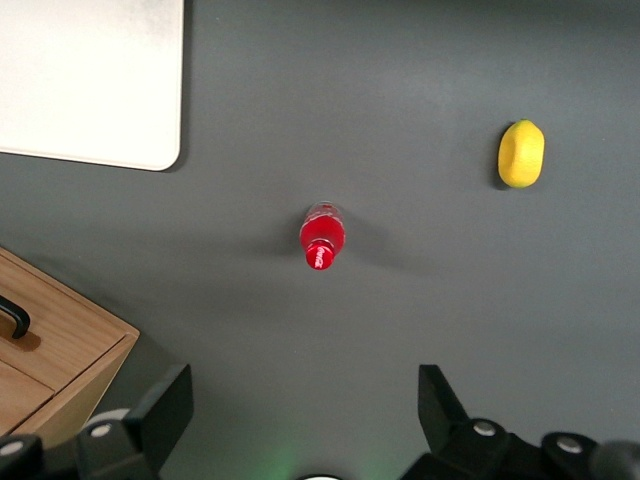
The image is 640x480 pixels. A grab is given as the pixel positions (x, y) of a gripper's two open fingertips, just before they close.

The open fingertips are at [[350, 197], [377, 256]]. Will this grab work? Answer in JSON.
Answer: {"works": false, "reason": "misses"}

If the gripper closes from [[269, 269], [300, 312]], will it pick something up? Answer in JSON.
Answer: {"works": false, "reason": "misses"}

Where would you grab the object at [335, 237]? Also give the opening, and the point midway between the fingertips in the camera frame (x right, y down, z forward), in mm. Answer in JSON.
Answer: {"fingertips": [[296, 240], [348, 245]], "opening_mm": 53, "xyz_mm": [-2, 3, 399]}

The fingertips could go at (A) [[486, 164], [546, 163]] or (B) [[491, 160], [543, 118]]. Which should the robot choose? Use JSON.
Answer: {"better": "A", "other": "slips"}

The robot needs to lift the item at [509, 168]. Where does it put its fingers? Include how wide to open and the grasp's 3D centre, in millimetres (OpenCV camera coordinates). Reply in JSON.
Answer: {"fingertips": [[490, 170], [545, 132]], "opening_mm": 84, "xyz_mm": [256, -118, 507]}

